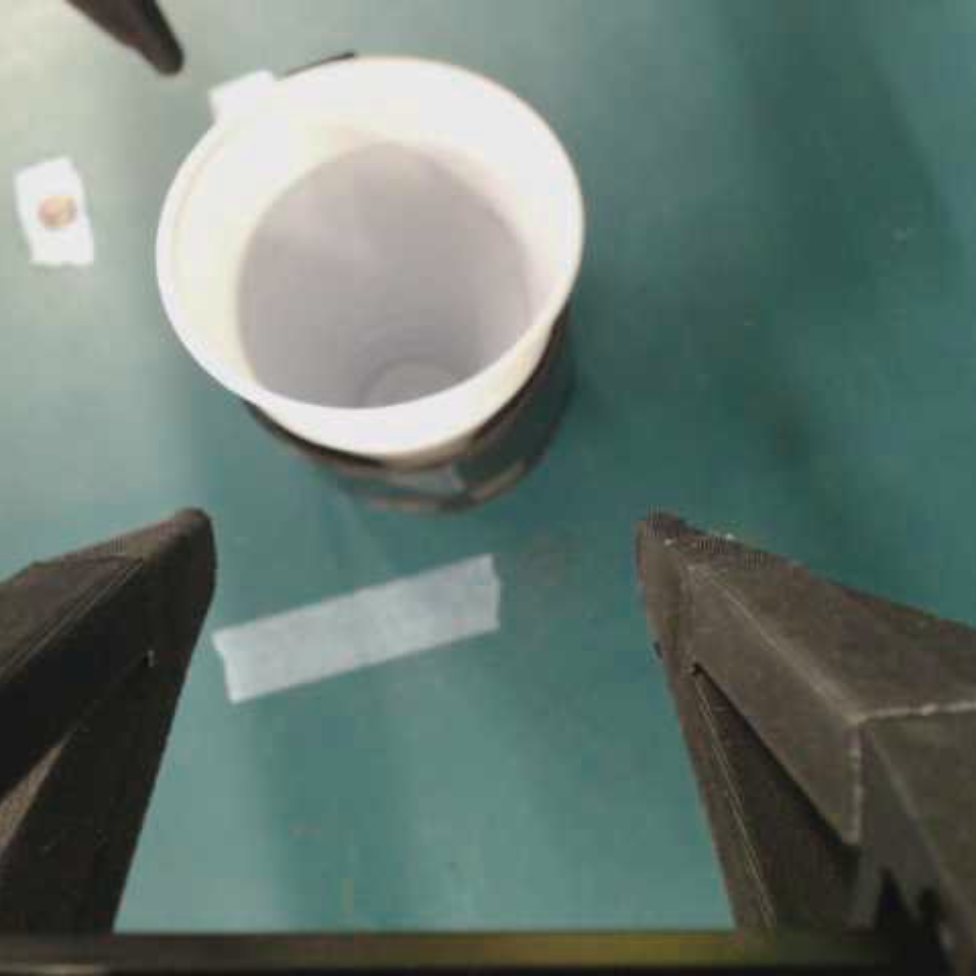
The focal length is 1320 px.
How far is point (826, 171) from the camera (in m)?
0.323
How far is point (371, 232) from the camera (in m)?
0.287
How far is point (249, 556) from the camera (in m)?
0.323
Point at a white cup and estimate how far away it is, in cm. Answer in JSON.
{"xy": [373, 228], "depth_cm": 28.6}
